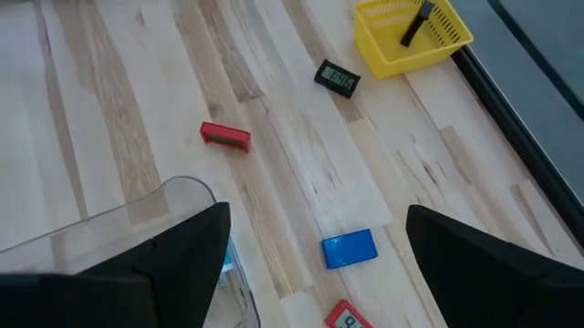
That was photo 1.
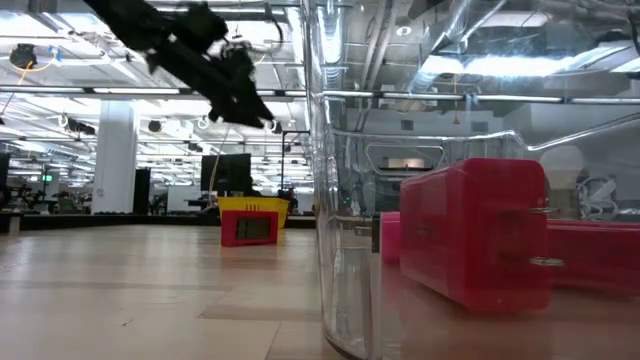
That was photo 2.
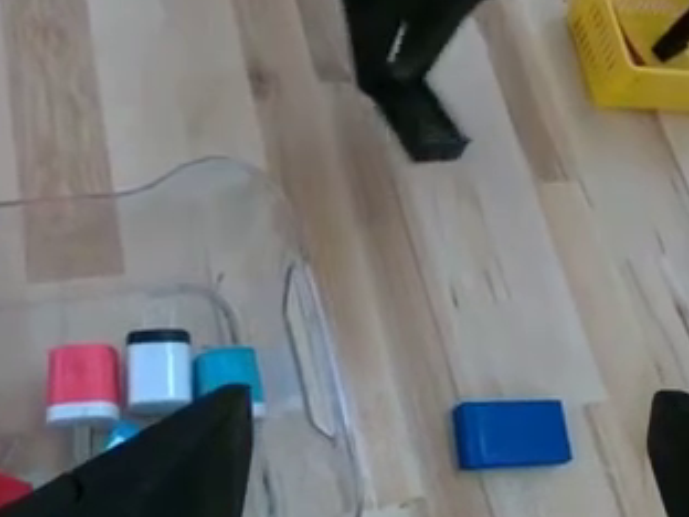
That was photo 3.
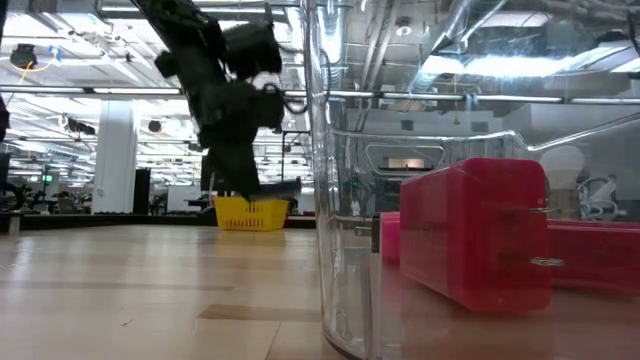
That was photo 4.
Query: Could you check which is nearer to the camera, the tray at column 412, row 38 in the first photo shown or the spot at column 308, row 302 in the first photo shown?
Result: the spot at column 308, row 302 in the first photo shown
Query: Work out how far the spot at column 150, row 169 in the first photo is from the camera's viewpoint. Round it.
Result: Roughly 0.38 m from the viewpoint.
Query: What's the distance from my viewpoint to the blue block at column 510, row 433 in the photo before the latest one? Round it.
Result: Roughly 0.38 m from the viewpoint.
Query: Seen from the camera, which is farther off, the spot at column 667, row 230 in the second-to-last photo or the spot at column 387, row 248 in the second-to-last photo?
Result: That would be the spot at column 667, row 230 in the second-to-last photo.
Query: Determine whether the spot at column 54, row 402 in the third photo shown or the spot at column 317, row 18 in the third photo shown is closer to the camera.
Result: The spot at column 54, row 402 in the third photo shown is nearer the lens.
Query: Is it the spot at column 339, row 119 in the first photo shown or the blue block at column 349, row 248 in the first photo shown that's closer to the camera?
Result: the blue block at column 349, row 248 in the first photo shown
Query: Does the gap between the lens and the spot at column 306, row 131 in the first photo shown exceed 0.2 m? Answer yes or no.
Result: yes
